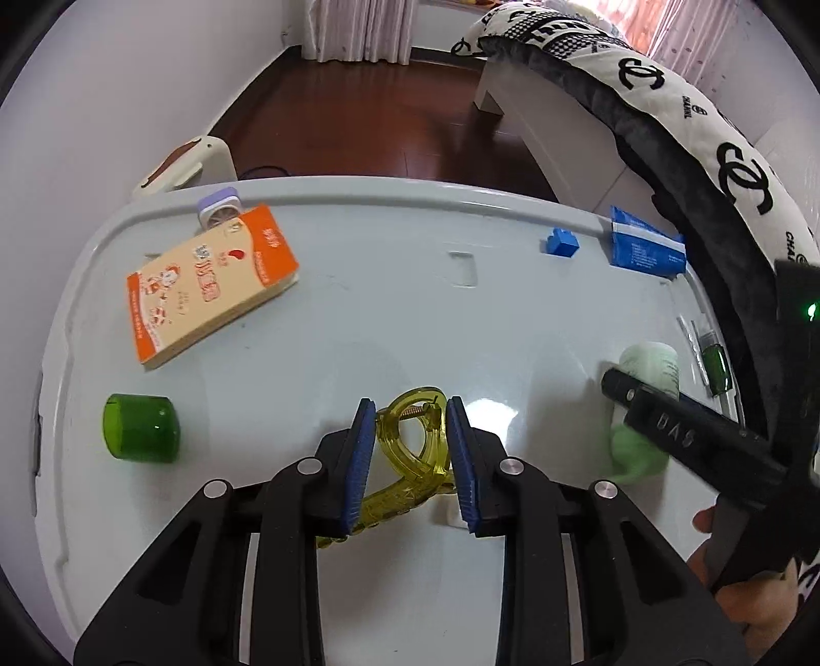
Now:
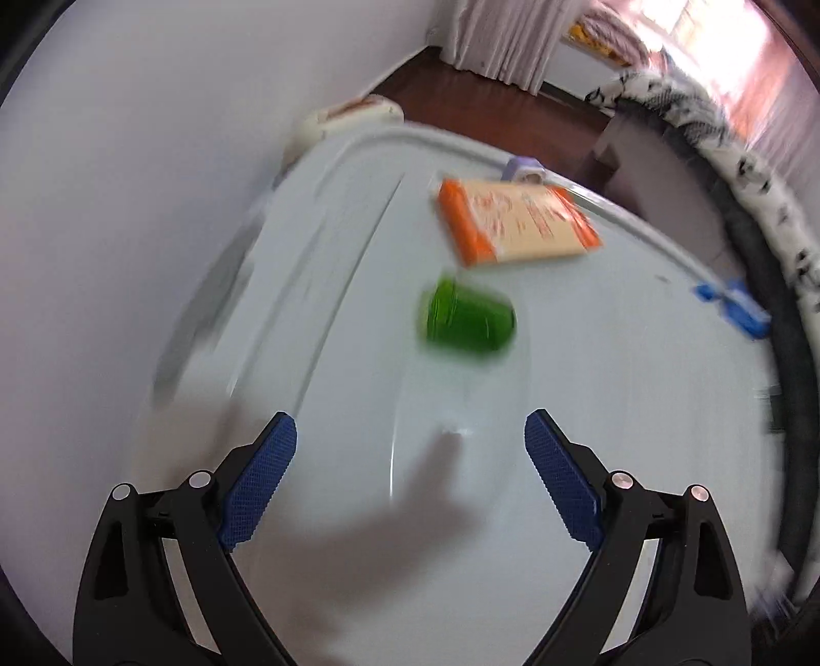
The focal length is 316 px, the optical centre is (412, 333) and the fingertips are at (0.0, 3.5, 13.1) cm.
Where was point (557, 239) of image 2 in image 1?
[226, 294]
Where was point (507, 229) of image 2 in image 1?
[168, 311]
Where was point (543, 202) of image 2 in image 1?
[222, 245]
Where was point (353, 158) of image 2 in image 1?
[94, 271]
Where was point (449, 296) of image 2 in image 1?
[114, 414]
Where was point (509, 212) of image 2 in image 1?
[175, 285]
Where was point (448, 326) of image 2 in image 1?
[120, 443]
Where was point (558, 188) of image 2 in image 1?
[257, 210]
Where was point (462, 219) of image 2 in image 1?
[135, 316]
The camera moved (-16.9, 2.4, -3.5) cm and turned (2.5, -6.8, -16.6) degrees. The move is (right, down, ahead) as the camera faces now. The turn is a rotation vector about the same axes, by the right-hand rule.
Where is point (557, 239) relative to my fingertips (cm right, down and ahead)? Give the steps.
Same point in image 1: (226, 294)
Lens distortion: too large to triangulate
Depth ≈ 19.3 cm
Right of the camera ≈ 9.9 cm
Down from the camera ≈ -6.5 cm
Offset = (right, down, depth) - fingertips = (9.9, -6.5, 19.3) - (0.0, 3.5, 13.1) = (9.9, -10.0, 6.2) cm
Is that point where the fingertips would close? no
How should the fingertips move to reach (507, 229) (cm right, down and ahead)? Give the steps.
Same point in image 1: (168, 311)
Lens distortion: too large to triangulate
Depth ≈ 18.7 cm
Right of the camera ≈ 6.0 cm
Down from the camera ≈ -6.6 cm
Offset = (right, down, depth) - fingertips = (6.0, -6.6, 18.7) - (0.0, 3.5, 13.1) = (6.0, -10.1, 5.6) cm
Is that point where the fingertips would close? no
